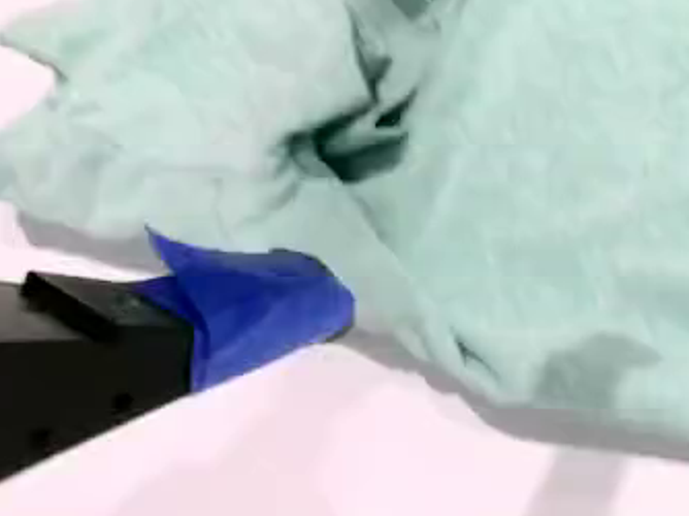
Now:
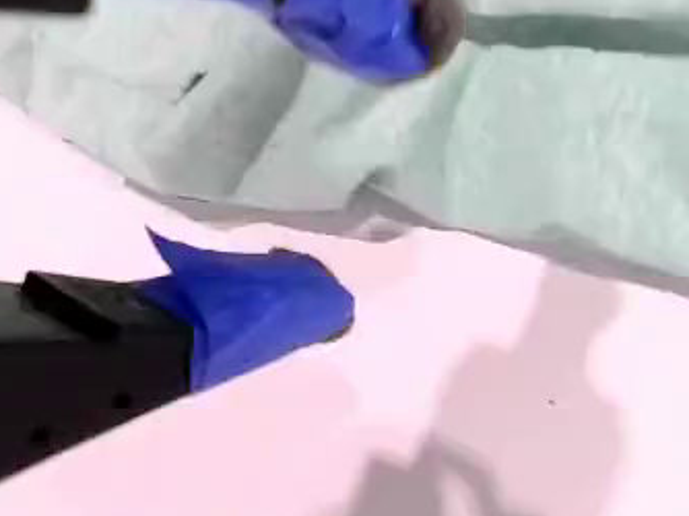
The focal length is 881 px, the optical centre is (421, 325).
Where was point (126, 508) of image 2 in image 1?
out of view
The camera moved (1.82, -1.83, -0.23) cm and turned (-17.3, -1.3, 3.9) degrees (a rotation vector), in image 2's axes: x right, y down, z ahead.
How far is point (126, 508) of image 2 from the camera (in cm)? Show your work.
In image 1: out of view, so can't triangulate
Depth ≈ 22.3 cm
